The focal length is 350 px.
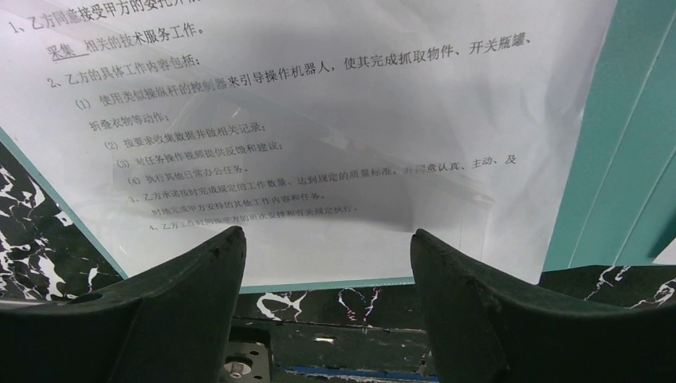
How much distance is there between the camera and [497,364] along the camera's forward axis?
0.242 feet

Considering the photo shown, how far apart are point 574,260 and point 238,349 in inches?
8.35

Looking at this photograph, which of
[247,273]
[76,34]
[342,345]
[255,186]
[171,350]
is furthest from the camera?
[342,345]

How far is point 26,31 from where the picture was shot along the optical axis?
106 mm

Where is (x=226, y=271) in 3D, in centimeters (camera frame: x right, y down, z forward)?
(-3.9, 2.8, 12.7)

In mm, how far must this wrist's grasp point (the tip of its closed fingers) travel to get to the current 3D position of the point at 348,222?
12

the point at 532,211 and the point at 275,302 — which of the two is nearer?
the point at 532,211

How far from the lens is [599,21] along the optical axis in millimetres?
99

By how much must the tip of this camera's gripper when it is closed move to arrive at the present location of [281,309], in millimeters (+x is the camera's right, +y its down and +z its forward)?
(-27, 51, 56)

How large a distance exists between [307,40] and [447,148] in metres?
0.06

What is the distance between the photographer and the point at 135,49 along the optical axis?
108 mm

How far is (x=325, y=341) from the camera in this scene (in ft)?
0.77

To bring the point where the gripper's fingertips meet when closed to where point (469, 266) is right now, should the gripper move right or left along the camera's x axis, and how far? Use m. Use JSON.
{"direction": "right", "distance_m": 0.042}

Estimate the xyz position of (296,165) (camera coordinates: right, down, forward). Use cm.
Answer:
(-1.4, -1.1, 13.5)

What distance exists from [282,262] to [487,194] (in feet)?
0.33

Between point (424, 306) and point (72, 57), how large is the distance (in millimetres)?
150

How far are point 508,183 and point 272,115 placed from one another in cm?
9.6

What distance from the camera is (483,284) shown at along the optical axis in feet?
0.28

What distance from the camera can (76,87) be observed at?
4.61 inches

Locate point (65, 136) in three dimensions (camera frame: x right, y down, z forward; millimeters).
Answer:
(-102, -23, 130)

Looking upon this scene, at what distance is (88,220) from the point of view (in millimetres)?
160

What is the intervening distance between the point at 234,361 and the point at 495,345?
224 millimetres

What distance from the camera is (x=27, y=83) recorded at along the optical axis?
117mm

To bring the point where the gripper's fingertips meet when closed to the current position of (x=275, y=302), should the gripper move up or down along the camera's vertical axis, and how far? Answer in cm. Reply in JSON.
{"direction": "down", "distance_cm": 4.5}

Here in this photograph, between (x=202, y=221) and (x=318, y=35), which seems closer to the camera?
(x=318, y=35)

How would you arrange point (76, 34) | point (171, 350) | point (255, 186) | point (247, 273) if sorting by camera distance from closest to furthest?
1. point (171, 350)
2. point (76, 34)
3. point (255, 186)
4. point (247, 273)

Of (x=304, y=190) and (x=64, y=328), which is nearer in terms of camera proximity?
(x=64, y=328)
